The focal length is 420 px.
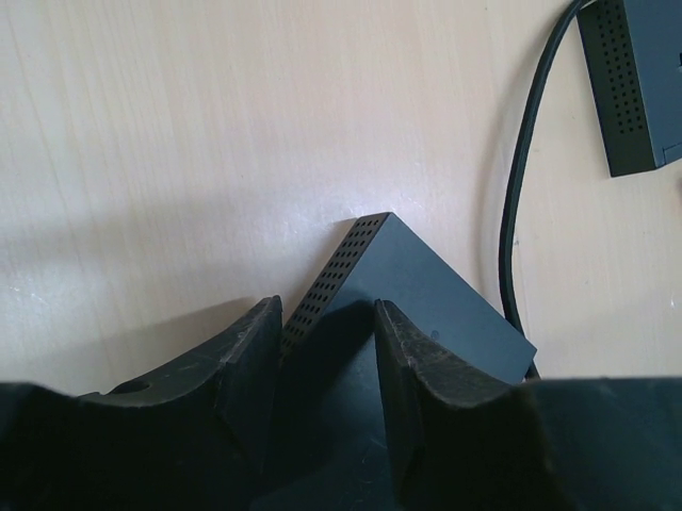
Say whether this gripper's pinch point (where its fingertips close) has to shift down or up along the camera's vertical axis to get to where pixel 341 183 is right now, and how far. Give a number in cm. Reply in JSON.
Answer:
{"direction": "up", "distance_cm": 4.8}

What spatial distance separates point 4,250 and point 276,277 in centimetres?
8.5

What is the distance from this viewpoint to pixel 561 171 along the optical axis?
232mm

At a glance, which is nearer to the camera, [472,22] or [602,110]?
[472,22]

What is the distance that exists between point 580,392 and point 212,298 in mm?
135

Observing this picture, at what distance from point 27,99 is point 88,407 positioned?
129mm

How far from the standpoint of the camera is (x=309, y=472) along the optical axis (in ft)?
0.454

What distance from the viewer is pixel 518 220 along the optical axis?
217 millimetres

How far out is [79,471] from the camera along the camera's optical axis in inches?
1.62

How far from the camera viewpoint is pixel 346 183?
0.174m

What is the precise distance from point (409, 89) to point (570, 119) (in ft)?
0.362

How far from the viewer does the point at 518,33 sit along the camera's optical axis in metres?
0.217

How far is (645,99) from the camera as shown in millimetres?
225

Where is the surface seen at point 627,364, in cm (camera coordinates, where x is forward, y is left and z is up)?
(26.0, -17.8, -6.5)

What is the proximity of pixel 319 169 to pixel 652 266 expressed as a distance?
0.788 feet

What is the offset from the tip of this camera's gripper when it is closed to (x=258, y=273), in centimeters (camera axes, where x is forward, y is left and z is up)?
(0.8, 2.7, 1.2)

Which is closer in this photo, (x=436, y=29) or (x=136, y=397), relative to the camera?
(x=136, y=397)

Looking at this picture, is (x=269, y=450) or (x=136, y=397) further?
(x=269, y=450)

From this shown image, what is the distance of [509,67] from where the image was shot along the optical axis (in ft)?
0.702

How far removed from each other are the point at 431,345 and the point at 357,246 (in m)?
0.064

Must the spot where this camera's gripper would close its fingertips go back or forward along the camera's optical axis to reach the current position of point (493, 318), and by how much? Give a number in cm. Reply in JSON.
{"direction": "forward", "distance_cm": 2.3}

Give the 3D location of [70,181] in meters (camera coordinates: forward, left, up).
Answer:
(0.132, 0.087, 0.026)

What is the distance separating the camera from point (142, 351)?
14.0 centimetres

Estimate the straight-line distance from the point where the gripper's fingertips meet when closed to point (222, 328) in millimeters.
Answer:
40

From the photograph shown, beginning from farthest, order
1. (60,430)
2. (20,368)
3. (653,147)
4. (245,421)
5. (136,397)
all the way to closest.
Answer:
(653,147), (20,368), (245,421), (136,397), (60,430)

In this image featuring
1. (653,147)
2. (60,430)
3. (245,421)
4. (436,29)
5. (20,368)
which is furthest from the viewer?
(653,147)

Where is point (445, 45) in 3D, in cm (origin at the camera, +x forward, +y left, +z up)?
(19.6, -4.8, 10.3)
